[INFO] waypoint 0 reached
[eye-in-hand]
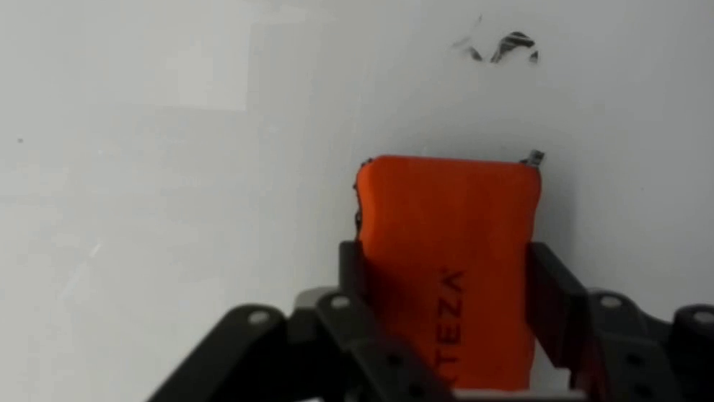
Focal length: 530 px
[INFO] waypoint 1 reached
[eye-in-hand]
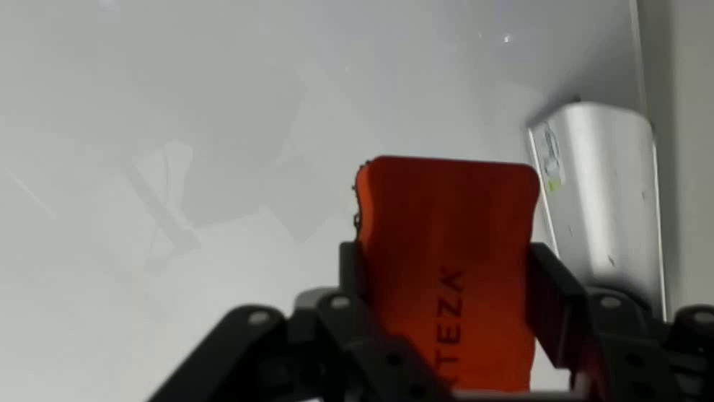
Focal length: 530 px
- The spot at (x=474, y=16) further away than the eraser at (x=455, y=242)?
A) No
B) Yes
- B) Yes
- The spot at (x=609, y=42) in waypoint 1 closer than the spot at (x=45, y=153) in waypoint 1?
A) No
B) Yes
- A) No
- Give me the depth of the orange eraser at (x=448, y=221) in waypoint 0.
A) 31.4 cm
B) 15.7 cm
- B) 15.7 cm
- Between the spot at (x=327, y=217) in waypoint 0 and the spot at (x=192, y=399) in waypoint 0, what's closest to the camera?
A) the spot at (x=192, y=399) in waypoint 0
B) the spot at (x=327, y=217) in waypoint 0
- A) the spot at (x=192, y=399) in waypoint 0
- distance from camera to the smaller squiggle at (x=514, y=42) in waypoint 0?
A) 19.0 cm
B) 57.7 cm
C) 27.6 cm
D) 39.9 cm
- A) 19.0 cm
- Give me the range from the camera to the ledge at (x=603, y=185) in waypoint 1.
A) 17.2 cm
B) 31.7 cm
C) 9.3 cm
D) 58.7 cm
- B) 31.7 cm
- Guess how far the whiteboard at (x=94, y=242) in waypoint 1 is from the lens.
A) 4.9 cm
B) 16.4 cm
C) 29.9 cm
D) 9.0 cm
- C) 29.9 cm
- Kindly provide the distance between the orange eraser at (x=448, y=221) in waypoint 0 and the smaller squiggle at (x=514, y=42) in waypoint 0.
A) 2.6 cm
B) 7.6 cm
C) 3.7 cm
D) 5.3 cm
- B) 7.6 cm
